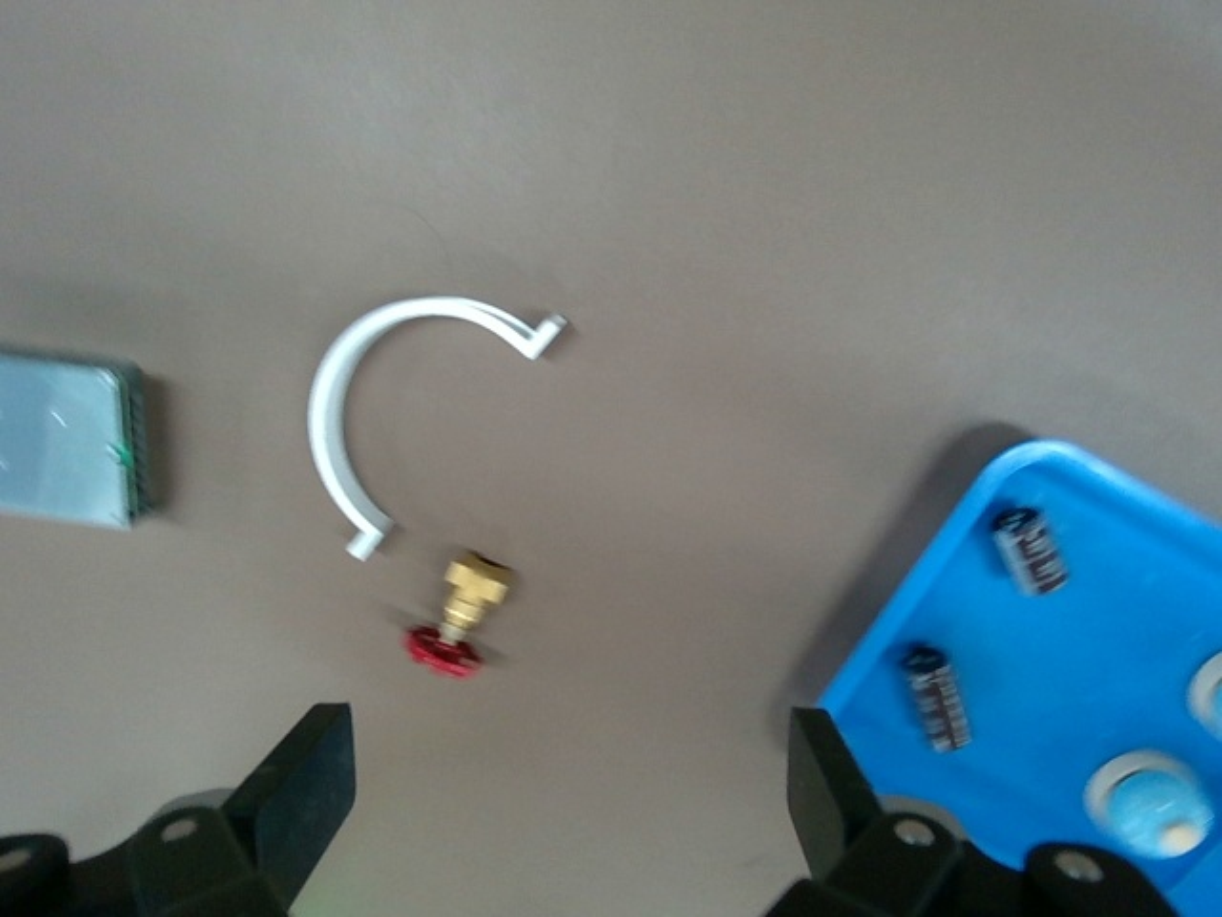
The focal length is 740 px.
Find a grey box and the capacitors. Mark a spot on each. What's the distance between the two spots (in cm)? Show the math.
Grey box: pixel (67, 459), depth ≈ 44.7 cm
Capacitors: pixel (936, 698), depth ≈ 46.0 cm
Offset in the image plane ≈ 55.5 cm
Depth offset = 46.0 − 44.7 = 1.3 cm
Straight-line distance = √(offset in the image plane² + depth offset²) = √(55.5² + 1.3²) = 55.5 cm
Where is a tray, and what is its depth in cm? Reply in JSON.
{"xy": [1068, 631], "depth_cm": 47.3}
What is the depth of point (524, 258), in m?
0.43
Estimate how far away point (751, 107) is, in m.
0.41
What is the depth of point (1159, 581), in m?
0.46
